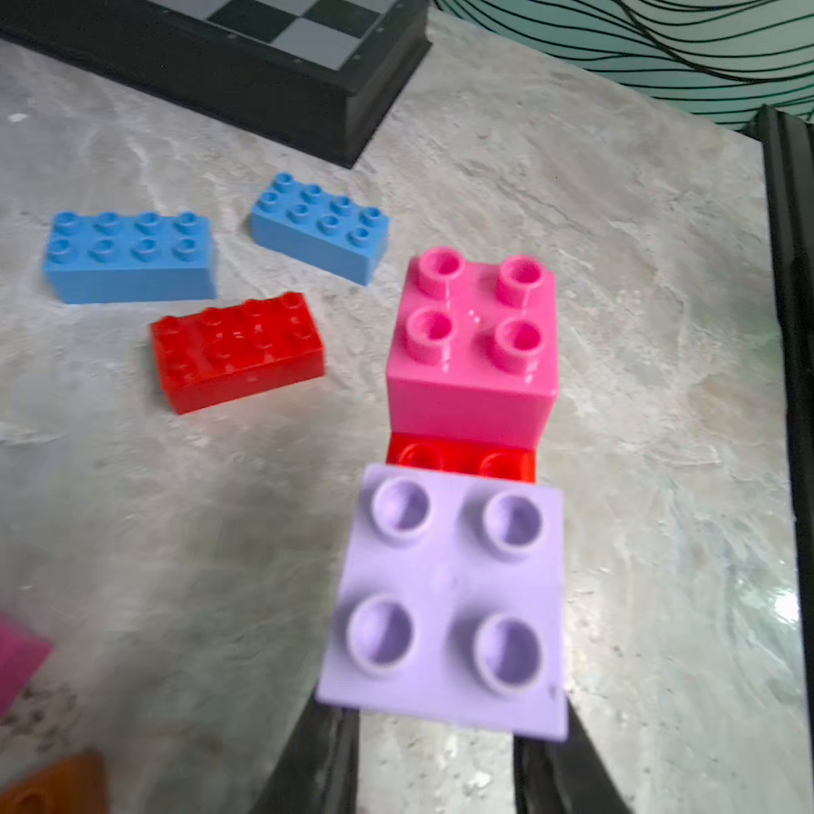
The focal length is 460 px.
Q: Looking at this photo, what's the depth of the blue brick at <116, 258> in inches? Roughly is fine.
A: ~8 in
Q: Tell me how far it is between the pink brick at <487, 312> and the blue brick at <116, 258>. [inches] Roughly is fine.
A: ~8 in
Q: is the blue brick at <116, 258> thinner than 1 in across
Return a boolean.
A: false
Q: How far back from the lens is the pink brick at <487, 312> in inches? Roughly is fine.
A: ~3 in
